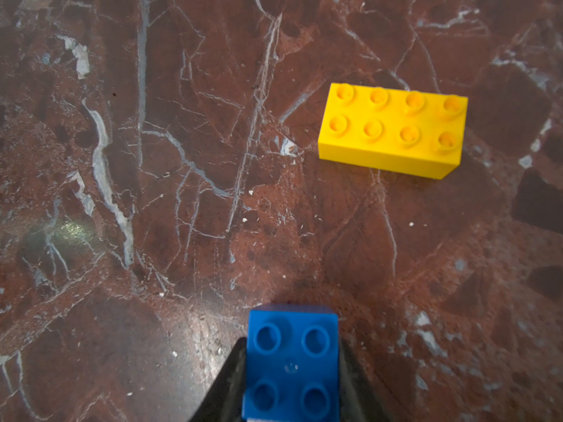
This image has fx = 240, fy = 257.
Is the point at x=236, y=136 in front of the point at x=219, y=321, as seen from the camera?
no
Find which of the point at x=369, y=367 and the point at x=412, y=59 lies farther from the camera.
point at x=412, y=59
Estimate the camera's range to the point at x=339, y=96. [cm] Number only.
12.0
Depth to the point at x=11, y=240, please. [cm] Number only.
16.9
Estimate how far from the lens the point at x=114, y=396 is. [cm] Number only.
13.2
